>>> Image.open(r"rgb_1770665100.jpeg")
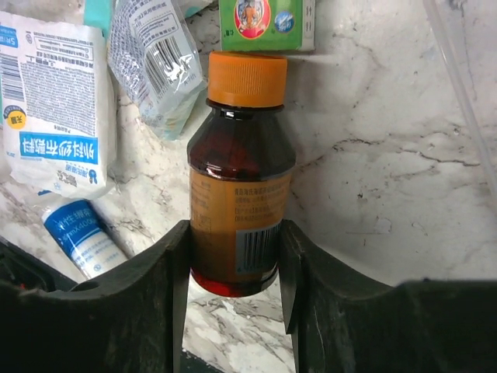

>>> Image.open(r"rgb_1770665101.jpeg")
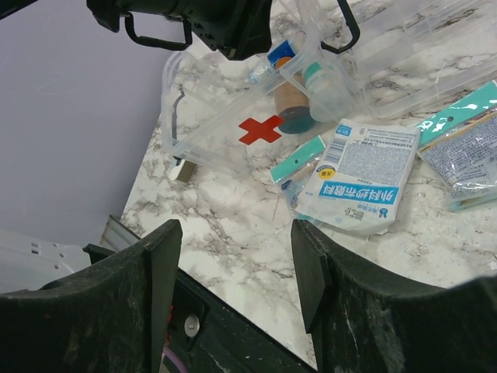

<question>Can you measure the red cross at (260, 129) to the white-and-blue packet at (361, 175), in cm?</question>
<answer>Close to 11.7 cm.</answer>
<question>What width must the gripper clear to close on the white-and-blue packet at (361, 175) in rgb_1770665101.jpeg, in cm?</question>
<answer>Maybe 8.6 cm.</answer>
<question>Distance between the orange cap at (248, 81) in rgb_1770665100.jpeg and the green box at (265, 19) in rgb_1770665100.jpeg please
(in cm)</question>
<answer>They're about 2.4 cm apart.</answer>
